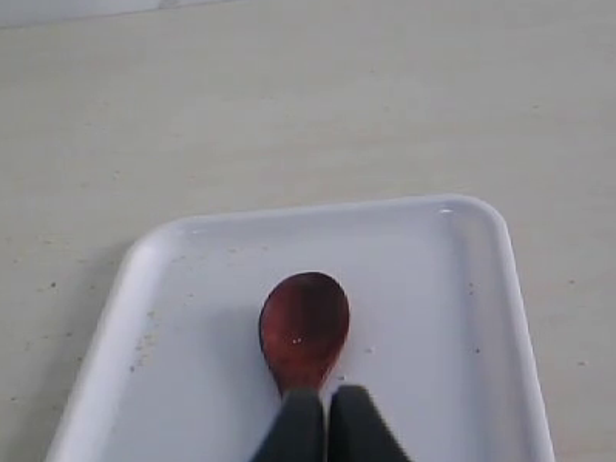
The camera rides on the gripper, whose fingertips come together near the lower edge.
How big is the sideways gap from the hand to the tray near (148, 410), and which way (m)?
0.076 m left
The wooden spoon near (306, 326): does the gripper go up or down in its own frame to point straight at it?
down
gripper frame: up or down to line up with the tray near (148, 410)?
down
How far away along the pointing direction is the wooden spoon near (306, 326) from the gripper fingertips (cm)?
19.8 cm
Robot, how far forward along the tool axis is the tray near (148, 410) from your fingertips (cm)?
18.5 cm
